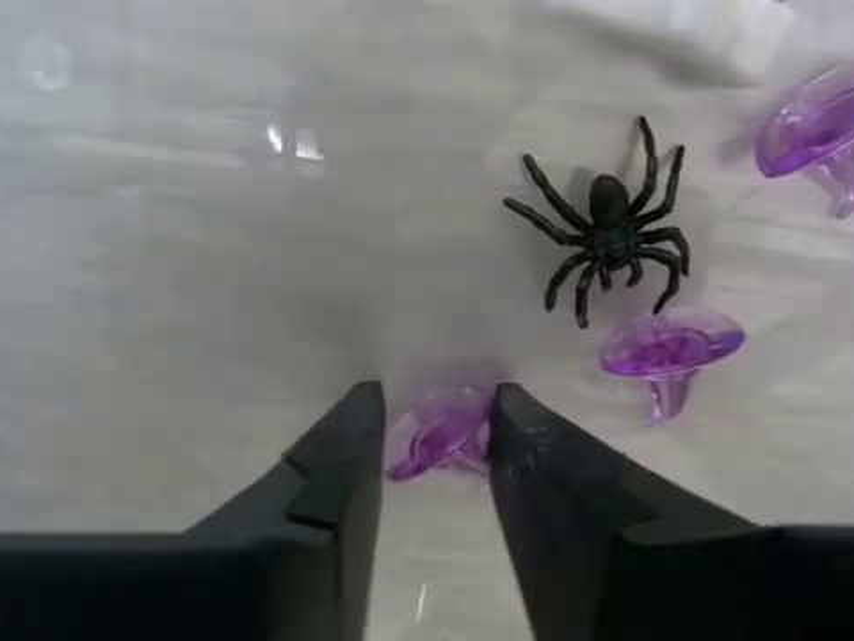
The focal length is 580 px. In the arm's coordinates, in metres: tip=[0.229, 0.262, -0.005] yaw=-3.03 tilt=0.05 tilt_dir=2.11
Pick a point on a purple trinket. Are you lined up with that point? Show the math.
Purple trinket: pixel (445, 433)
Going straight down, the gripper lands at: (447, 415)
Gap right in the image ≈ 0.000 m
Gap up in the image ≈ -0.002 m
Image right, in the arm's axes = (cos(yaw), sin(yaw)) = (cos(-3.03), sin(-3.03)) = (-0.994, -0.111)
Image up, in the arm's axes = (-sin(yaw), cos(yaw)) = (0.111, -0.994)
Move = gap right × image right + gap up × image up = 0.000 × (-0.994, -0.111) + (-0.002) × (0.111, -0.994) = (0.000, 0.002) m
Target = tip + move = (0.229, 0.262) + (0.000, 0.002) = (0.229, 0.264) m
Length of the move = √(0.000² + 0.002²) = 0.002 m
Lined up (within 0.02 m)? 0.002 < 0.02, so yes
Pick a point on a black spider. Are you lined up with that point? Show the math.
Black spider: pixel (605, 225)
Going straight down, the gripper lands at: (447, 415)
Gap right in the image ≈ 0.024 m
Gap up in the image ≈ 0.037 m
Image right, in the arm's axes = (cos(yaw), sin(yaw)) = (cos(-3.03), sin(-3.03)) = (-0.994, -0.111)
Image up, in the arm's axes = (-sin(yaw), cos(yaw)) = (0.111, -0.994)
Move = gap right × image right + gap up × image up = 0.024 × (-0.994, -0.111) + 0.037 × (0.111, -0.994) = (-0.020, -0.039) m
Target = tip + move = (0.229, 0.262) + (-0.020, -0.039) = (0.209, 0.223) m
Length of the move = √((-0.020)² + (-0.039)²) = 0.044 m
Lined up (within 0.02 m)? 0.044 ≥ 0.02, so no
